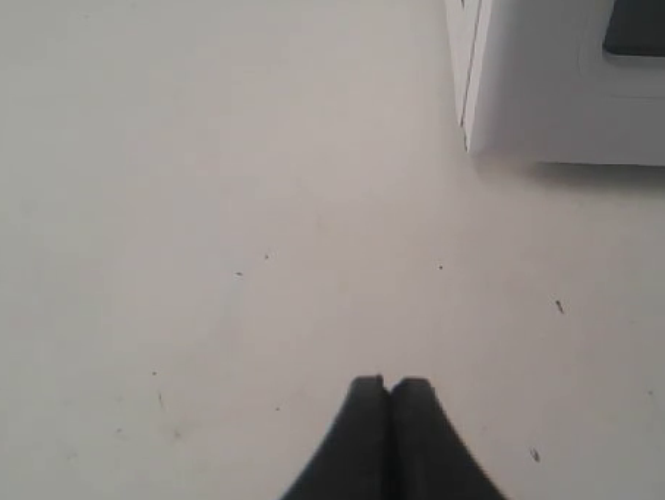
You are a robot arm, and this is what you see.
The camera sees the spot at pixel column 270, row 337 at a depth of 30.1 cm.
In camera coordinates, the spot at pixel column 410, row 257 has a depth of 33.9 cm.
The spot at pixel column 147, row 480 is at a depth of 25.3 cm.
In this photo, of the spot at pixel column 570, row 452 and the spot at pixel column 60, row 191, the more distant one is the spot at pixel column 60, row 191.
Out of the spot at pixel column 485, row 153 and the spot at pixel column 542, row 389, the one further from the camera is the spot at pixel column 485, row 153.
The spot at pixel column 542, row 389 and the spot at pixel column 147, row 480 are 15.0 cm apart.
